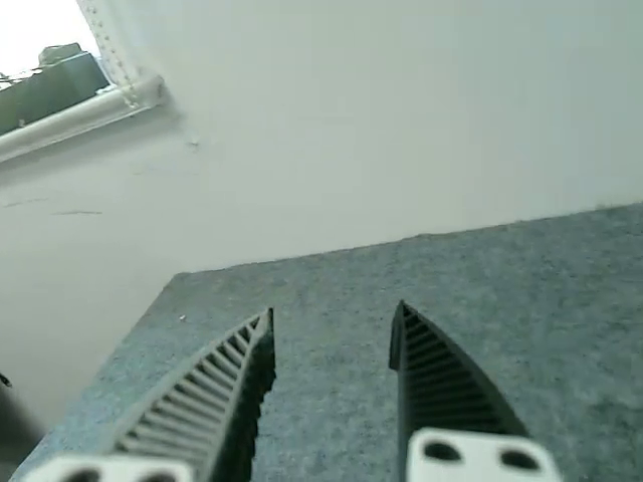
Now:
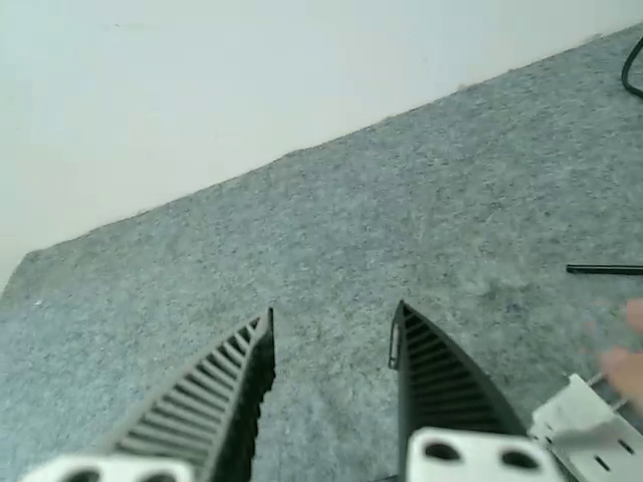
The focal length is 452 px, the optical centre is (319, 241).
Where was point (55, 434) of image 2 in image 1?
hidden
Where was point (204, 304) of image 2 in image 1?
[325, 353]
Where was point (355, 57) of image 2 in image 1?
[498, 165]
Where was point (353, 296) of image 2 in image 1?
hidden
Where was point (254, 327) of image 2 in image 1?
on the gripper
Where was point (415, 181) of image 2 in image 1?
[539, 285]
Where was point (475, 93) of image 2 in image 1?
[614, 216]
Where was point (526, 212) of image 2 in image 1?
out of view
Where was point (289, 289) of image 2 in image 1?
hidden
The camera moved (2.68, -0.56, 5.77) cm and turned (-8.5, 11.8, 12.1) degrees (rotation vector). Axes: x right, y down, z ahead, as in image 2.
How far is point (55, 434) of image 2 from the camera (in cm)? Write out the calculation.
In image 1: hidden, so can't triangulate
Depth by eye ~ 34.1 cm
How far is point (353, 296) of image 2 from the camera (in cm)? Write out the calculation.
In image 1: hidden, so can't triangulate
Depth by eye ~ 32.2 cm
